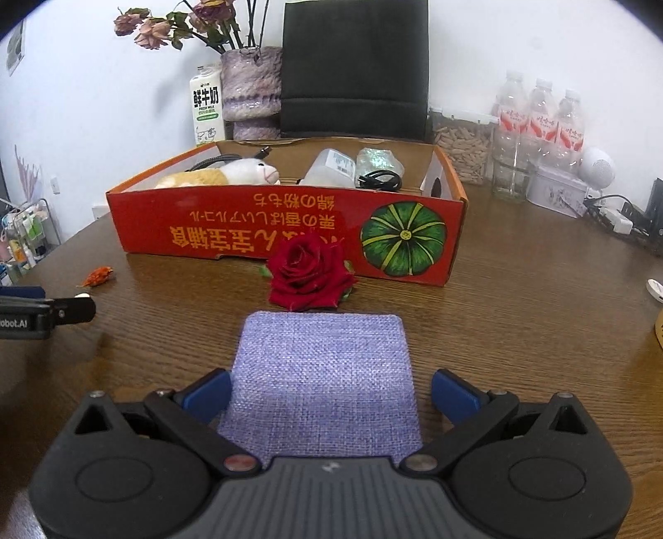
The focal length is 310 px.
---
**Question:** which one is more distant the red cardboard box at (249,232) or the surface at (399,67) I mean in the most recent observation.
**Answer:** the surface at (399,67)

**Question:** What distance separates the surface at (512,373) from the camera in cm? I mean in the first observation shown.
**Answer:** about 16.1 cm

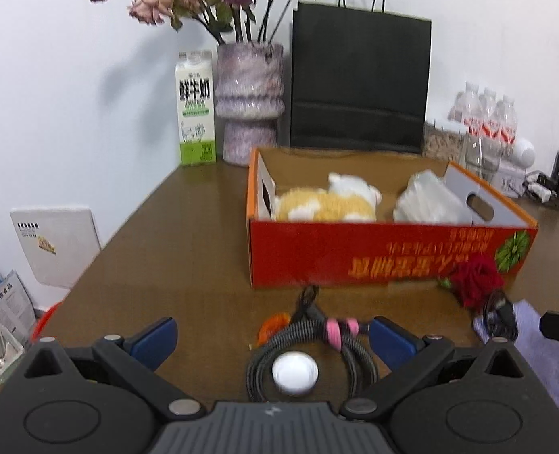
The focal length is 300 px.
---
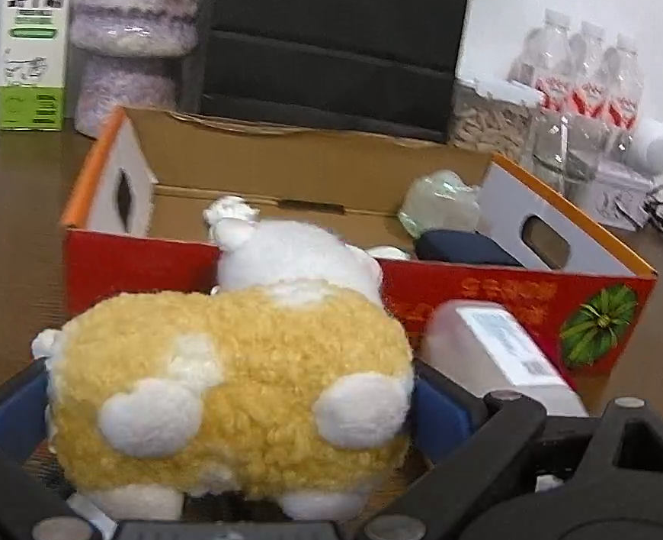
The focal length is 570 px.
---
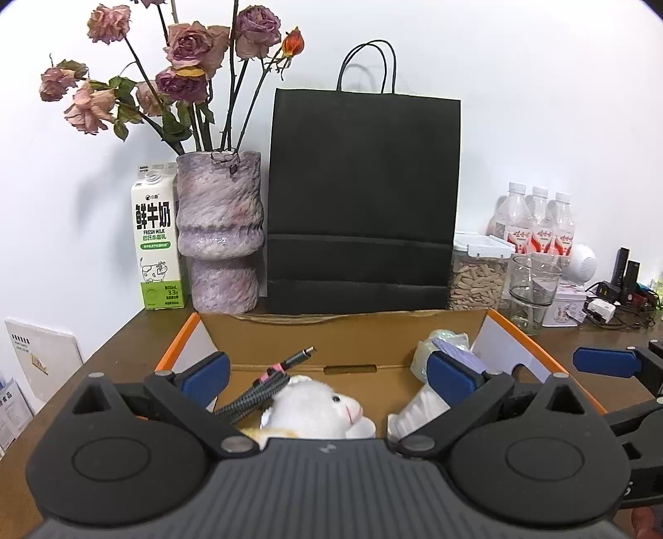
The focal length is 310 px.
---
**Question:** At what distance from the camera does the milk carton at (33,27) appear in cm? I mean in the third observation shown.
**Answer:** about 48.8 cm

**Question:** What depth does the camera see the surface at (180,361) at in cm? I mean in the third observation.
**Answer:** about 11.8 cm

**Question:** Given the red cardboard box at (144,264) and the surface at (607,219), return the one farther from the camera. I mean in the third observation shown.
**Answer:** the surface at (607,219)

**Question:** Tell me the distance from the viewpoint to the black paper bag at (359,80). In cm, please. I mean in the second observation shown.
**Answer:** about 49.3 cm

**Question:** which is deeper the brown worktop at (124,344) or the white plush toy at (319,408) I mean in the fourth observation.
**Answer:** the brown worktop

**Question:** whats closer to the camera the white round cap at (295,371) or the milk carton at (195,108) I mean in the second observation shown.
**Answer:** the white round cap

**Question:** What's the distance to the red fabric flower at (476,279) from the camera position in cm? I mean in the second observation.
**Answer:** about 23.6 cm

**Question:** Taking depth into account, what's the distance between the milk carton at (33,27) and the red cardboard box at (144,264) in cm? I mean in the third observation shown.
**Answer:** about 42.4 cm

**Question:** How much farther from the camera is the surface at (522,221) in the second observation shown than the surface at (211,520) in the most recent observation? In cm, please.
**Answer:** 24.5 cm

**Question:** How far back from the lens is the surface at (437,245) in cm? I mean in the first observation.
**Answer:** about 20.4 cm

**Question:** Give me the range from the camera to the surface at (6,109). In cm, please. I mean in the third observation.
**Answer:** about 51.8 cm

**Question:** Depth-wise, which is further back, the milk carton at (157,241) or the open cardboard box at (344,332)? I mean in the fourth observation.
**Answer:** the milk carton

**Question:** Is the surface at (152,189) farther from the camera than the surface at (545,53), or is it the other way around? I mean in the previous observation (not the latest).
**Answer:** the surface at (545,53)

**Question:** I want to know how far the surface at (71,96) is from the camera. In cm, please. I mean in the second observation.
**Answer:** about 60.8 cm

